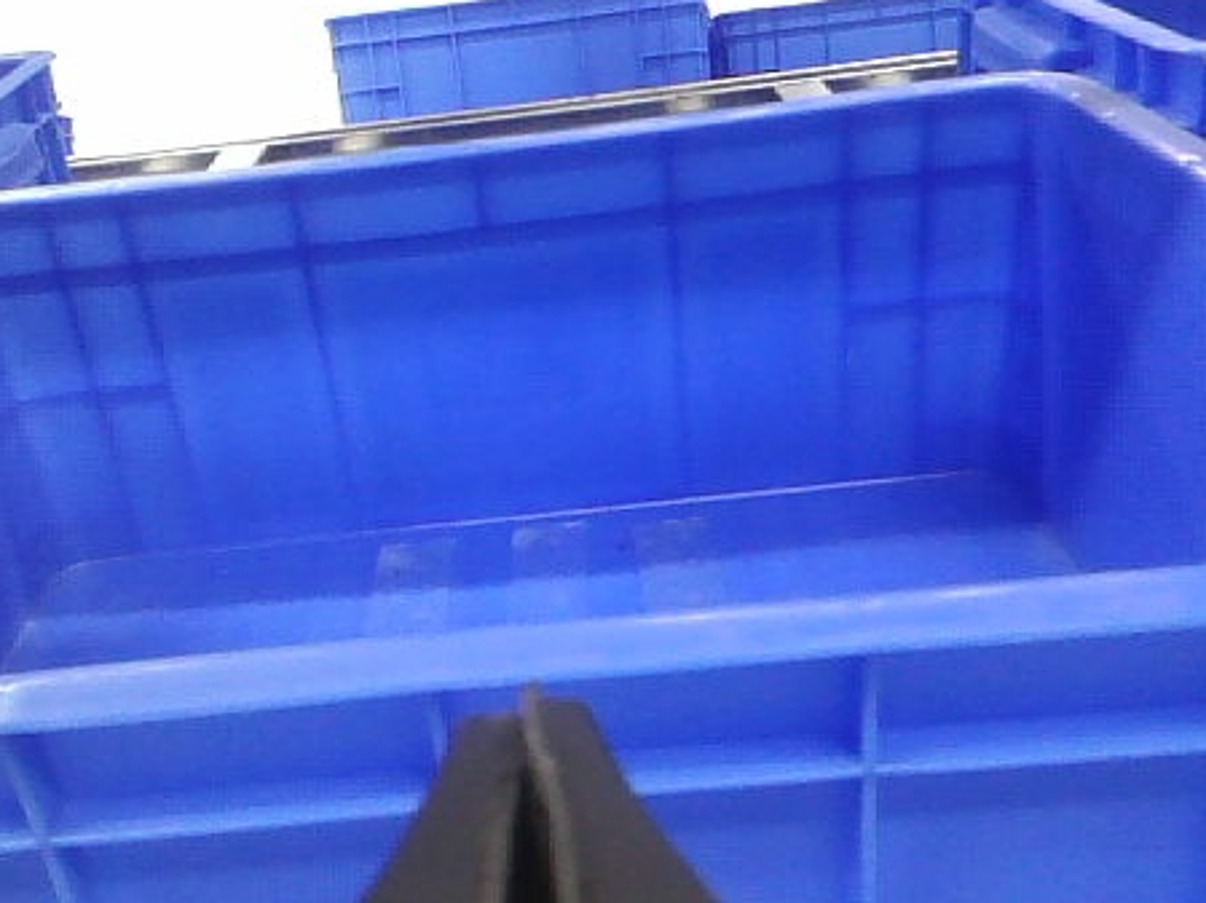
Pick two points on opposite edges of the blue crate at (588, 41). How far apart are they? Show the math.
Real size ≈ 43.0 cm
Edge pixels: (336, 71), (709, 25)
Size in pixels = √((709 − 336)² + (71 − 25)²) = 376 px
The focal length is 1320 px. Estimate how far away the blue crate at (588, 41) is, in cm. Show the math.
Depth = focal length × real size ÷ size in pixels = 1320 × 43.0 ÷ 376 = 151.0 cm
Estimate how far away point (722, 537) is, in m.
0.525
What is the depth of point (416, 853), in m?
0.088
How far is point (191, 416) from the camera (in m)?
0.532
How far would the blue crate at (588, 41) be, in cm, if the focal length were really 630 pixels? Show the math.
Depth = focal length × real size ÷ size in pixels = 630 × 43.0 ÷ 376 = 72.0 cm
